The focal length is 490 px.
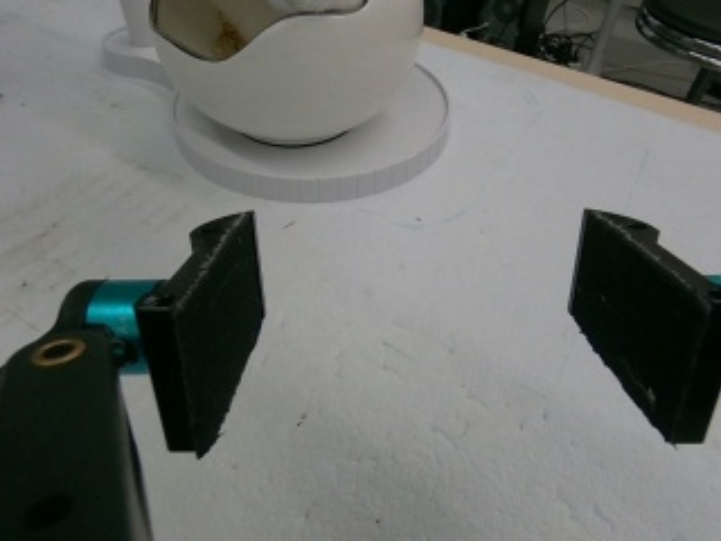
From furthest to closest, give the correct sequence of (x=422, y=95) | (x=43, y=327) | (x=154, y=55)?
(x=154, y=55) > (x=422, y=95) > (x=43, y=327)

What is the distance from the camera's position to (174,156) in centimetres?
27.8

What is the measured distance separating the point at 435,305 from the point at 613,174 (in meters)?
0.150

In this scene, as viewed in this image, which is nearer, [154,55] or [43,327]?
[43,327]

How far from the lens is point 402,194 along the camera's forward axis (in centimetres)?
25.9

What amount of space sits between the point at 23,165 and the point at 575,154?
0.313m

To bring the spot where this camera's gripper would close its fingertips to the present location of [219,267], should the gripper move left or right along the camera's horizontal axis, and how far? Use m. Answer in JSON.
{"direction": "left", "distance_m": 0.039}

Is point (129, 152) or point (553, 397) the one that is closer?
point (553, 397)

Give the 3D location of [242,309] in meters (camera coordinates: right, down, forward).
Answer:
(-0.024, 0.008, 0.103)

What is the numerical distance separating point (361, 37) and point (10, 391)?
187mm

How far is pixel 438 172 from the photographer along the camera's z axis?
274 millimetres

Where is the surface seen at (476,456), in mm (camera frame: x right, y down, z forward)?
(39, 63, 164)

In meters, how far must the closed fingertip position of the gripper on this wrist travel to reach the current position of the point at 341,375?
0.083

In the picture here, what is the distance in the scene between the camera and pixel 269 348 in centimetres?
19.3

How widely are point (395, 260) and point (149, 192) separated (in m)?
0.133

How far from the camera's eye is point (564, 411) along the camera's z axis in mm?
176

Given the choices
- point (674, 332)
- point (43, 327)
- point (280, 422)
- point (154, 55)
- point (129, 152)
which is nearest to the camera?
point (674, 332)

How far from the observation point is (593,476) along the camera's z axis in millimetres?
160

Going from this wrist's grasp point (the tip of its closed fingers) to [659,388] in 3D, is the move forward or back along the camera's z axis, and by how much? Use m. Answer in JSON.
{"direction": "back", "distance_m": 0.029}

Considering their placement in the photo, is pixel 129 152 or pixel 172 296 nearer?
pixel 172 296

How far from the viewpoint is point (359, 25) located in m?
0.202

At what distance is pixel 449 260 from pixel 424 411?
7.8cm

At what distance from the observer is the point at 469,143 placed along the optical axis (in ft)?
0.967

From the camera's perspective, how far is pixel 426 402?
17.8 cm

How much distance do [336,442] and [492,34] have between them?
1734 mm

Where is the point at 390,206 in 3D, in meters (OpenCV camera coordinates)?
(0.016, -0.033, 0.252)

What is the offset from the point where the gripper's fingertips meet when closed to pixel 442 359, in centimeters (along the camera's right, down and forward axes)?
(1.9, 2.8, 7.8)
